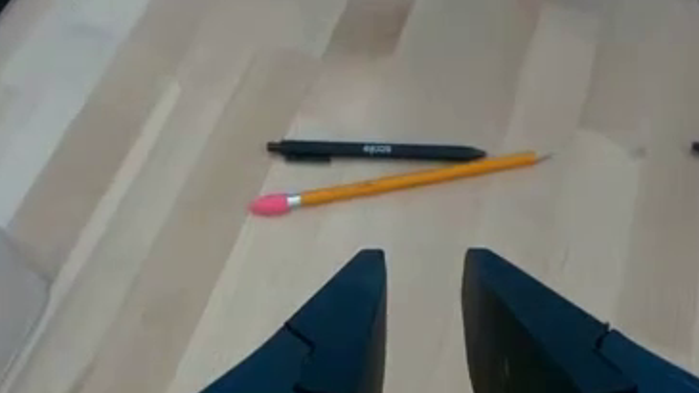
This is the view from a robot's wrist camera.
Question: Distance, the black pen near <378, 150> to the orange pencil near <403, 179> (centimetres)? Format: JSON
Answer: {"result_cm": 2.6}

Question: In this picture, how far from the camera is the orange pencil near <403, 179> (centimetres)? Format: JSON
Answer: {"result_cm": 40.5}

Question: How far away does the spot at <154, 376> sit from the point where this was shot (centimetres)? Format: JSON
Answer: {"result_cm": 36.3}

